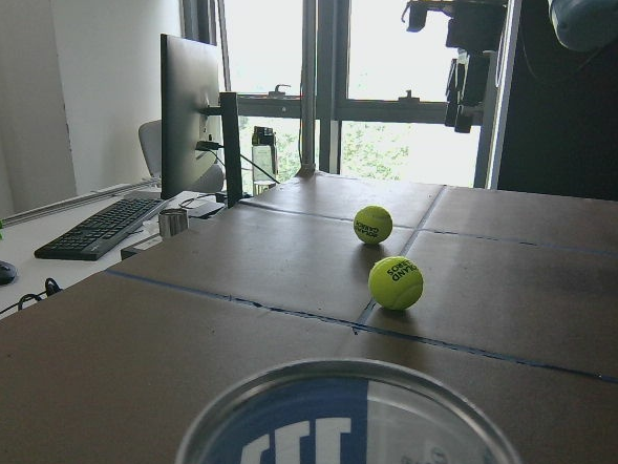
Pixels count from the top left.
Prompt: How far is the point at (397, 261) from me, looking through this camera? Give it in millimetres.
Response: 609 millimetres

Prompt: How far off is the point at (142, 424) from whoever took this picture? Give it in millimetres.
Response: 417 millimetres

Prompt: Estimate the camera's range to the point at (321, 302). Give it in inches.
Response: 25.3 inches

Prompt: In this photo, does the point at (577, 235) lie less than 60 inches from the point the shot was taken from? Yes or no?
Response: Yes

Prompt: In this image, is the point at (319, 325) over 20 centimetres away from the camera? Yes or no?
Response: Yes

